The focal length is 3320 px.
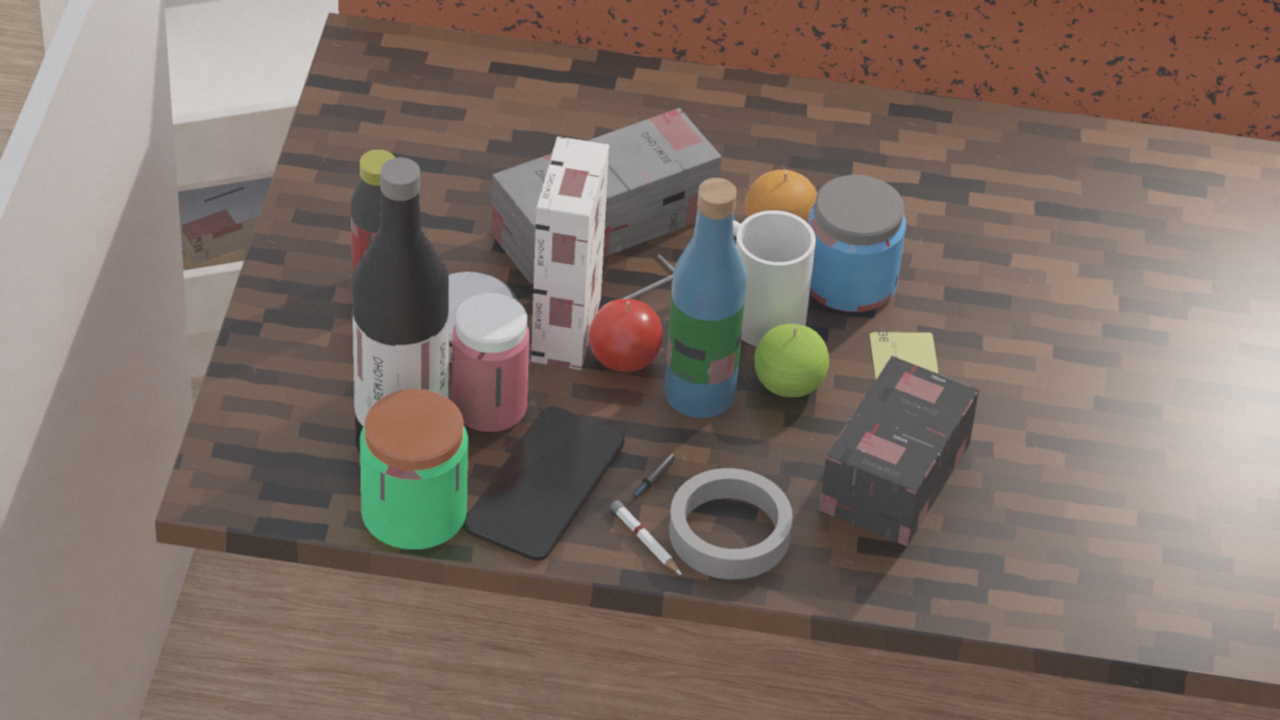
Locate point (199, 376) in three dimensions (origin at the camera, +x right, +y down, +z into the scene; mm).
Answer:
(-512, 19, 3861)

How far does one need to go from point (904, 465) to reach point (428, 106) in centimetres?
63.5

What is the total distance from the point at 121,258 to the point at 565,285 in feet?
1.902

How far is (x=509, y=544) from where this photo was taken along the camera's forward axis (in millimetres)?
2661

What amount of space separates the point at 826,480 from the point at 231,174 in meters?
1.020

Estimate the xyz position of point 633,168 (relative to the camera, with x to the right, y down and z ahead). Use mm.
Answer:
(-6, -166, 2884)

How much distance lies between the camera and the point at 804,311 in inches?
111.55

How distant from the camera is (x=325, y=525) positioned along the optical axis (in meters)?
2.676

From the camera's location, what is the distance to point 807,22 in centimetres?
315.1

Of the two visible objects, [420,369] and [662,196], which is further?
[662,196]

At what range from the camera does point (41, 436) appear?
9.599 feet

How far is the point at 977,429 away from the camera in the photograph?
2.785m

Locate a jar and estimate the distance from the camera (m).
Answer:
(856, 243), 2.812 m

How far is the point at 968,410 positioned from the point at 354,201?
0.541 m

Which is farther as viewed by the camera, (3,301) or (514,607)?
(514,607)

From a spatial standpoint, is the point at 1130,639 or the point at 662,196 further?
the point at 662,196

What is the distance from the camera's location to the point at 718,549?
2646 millimetres

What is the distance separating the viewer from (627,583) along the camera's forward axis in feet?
8.689

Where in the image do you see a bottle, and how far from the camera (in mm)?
(399, 301), 2582 mm
